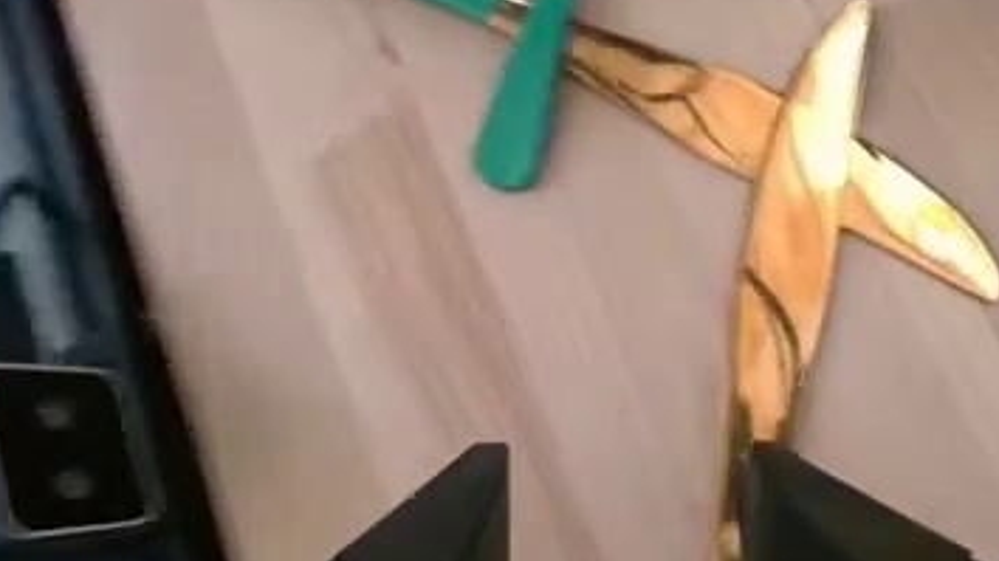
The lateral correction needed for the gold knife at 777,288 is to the right.
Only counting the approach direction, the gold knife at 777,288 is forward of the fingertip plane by 0.093m.
